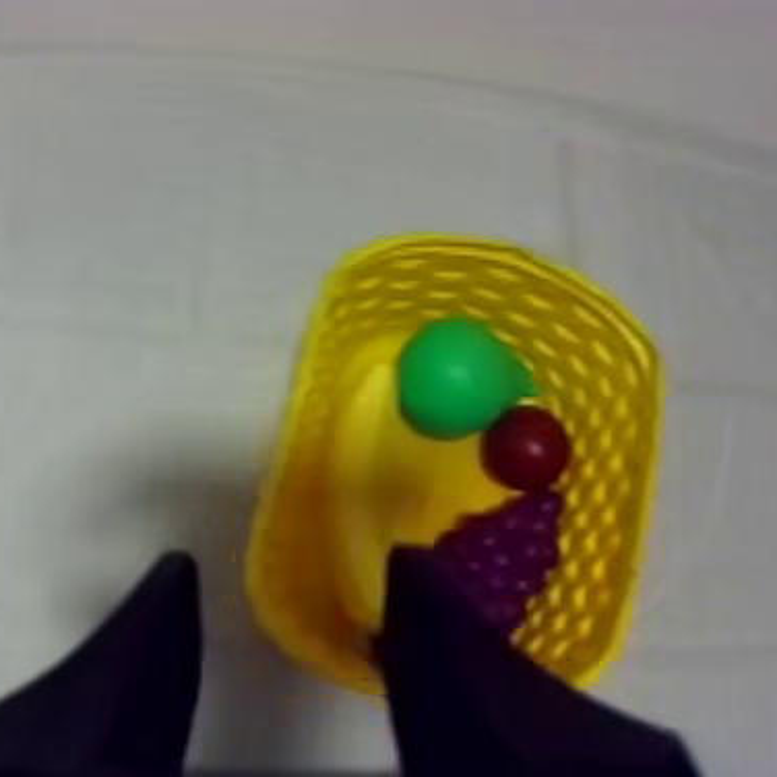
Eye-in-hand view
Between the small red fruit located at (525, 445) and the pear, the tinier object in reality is the small red fruit.
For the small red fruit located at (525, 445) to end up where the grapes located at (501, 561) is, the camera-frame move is 14 mm left, 60 mm down and 9 mm back.
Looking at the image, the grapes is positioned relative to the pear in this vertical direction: down.
